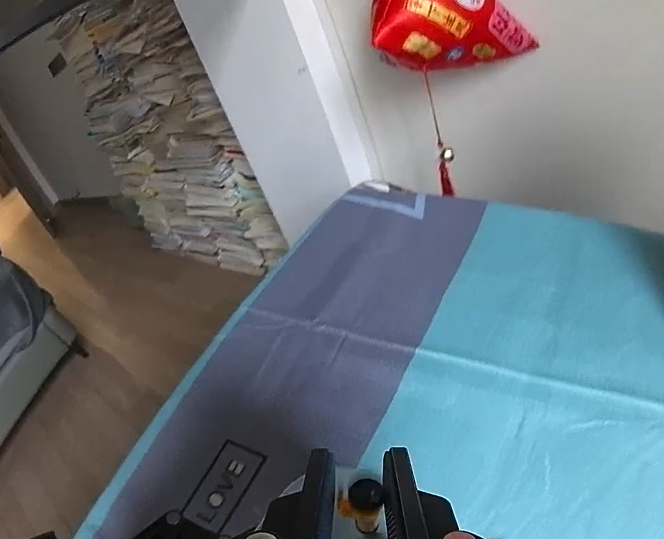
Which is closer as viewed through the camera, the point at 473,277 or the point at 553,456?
the point at 553,456

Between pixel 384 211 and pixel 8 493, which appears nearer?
pixel 384 211

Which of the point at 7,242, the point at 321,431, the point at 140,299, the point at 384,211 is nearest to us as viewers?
the point at 321,431

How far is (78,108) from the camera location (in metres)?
1.949

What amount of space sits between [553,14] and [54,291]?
230.5 cm

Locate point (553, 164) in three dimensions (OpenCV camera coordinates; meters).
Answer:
(0.299, -0.157, 0.527)

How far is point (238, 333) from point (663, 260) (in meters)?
0.375

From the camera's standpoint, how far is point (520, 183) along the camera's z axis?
58.0cm

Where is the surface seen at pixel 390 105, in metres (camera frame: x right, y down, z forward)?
(0.085, -0.257, 0.628)

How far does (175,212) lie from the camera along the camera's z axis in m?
1.390

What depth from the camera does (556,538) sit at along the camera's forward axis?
16.9cm

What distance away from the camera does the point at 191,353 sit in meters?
1.169

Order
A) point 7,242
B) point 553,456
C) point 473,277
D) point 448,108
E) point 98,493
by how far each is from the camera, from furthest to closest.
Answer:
point 7,242
point 98,493
point 448,108
point 473,277
point 553,456

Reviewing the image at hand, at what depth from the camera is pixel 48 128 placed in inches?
93.01

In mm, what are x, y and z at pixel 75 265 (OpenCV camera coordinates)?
(-1383, -81, 2029)

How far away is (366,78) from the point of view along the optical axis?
61.7 cm

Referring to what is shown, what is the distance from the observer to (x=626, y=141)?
0.435 m

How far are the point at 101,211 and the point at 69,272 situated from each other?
0.626 m

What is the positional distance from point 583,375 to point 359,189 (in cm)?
33.1

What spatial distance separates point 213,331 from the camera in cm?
120.6

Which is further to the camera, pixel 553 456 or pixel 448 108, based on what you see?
pixel 448 108

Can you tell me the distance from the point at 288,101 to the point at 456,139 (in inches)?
10.58

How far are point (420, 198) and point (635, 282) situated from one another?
231 millimetres
